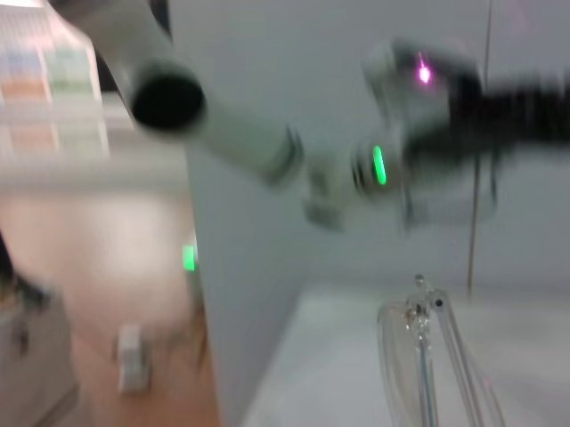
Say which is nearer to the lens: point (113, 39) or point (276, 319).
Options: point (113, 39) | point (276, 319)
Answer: point (113, 39)
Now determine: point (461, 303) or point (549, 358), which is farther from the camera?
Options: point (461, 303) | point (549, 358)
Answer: point (461, 303)
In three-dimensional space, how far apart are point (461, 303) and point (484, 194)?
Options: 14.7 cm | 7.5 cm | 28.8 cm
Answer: 14.7 cm
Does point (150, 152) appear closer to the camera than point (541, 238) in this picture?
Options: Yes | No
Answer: No
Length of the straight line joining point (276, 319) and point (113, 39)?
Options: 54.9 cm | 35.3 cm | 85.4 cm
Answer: 54.9 cm
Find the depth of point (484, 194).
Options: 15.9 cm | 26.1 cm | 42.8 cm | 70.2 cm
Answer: 70.2 cm
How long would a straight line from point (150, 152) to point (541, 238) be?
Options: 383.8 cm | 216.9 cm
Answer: 383.8 cm
